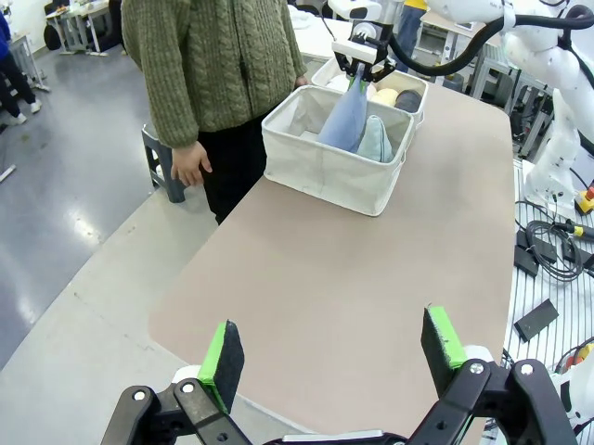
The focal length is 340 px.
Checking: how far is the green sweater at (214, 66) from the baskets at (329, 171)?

38.9 centimetres

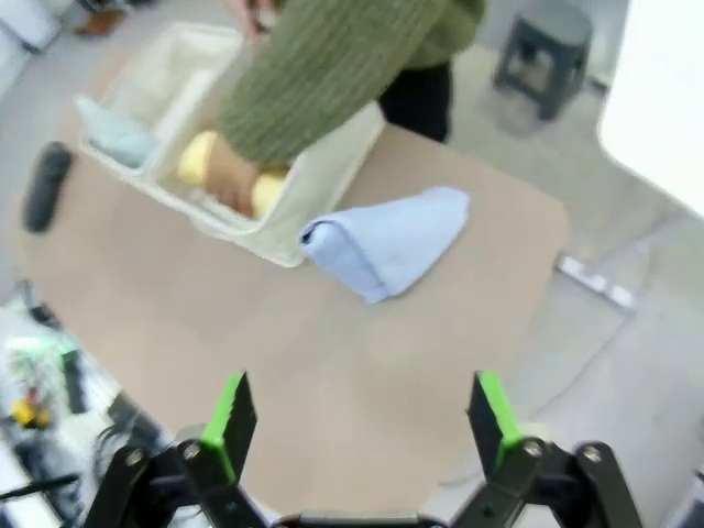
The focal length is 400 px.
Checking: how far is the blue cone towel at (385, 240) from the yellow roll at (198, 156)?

31.8 centimetres

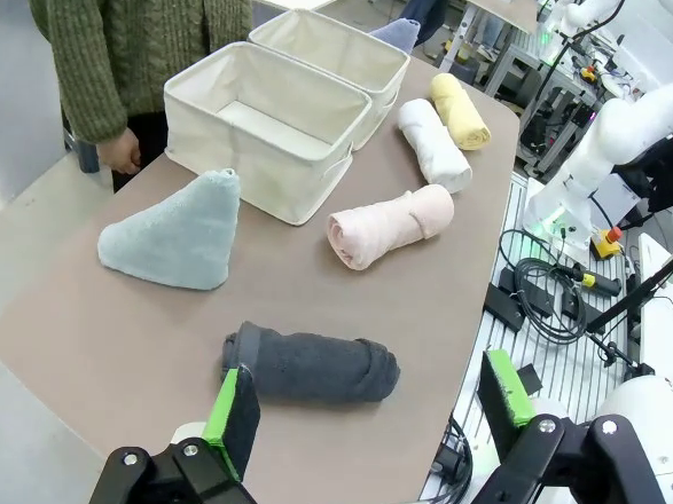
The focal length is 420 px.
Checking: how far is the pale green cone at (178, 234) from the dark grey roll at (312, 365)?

21.4 centimetres

